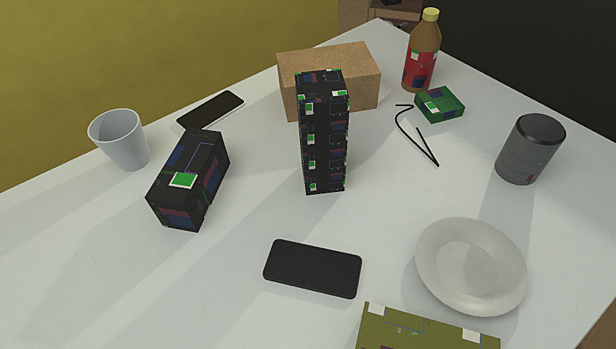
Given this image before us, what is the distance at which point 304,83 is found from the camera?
0.53 metres

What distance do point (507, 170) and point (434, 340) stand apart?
34.0cm

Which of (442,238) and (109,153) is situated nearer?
(442,238)

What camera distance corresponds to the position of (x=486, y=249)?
573 millimetres

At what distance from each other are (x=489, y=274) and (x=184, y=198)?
1.545 ft

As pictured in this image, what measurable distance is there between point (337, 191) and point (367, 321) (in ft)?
0.80

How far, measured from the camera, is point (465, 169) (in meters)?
0.68

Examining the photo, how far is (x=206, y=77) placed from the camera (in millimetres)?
1038

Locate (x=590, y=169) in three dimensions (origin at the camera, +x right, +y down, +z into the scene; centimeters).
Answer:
(51.5, -0.9, 67.0)

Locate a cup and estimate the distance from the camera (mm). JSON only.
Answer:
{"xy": [126, 147], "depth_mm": 656}

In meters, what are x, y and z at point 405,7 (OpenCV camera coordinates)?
(0.452, -0.771, 1.703)

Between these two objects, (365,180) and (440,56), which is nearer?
(365,180)

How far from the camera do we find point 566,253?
56.9cm

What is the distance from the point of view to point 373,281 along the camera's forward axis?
1.814 ft

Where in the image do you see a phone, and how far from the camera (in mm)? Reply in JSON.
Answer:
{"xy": [211, 111], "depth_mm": 803}

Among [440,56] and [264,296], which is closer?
[264,296]

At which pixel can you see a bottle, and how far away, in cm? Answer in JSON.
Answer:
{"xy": [422, 53], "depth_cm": 75.1}

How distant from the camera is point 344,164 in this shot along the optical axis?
0.60 metres

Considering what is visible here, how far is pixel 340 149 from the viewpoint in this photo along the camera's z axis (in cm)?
57.6

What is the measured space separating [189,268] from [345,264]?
0.24 m
